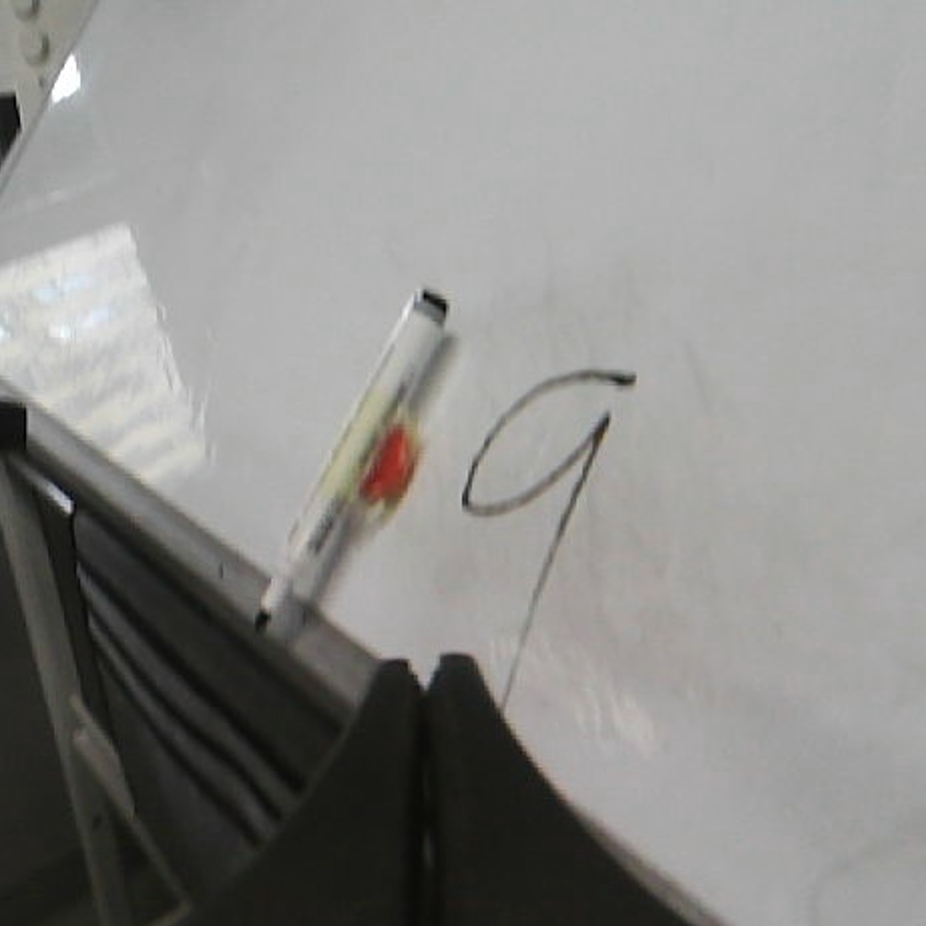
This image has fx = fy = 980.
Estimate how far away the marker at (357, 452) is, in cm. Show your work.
Actual span ≈ 14.8 cm
Edge pixels: (268, 623), (439, 295)
Span in pixels = √((439 - 268)² + (623 - 295)²) = 370 px
Depth = focal length × actual span / span in pixels = 980 × 14.8 / 370 = 39.2 cm
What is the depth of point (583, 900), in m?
0.07
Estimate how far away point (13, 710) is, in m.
1.22
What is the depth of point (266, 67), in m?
0.57
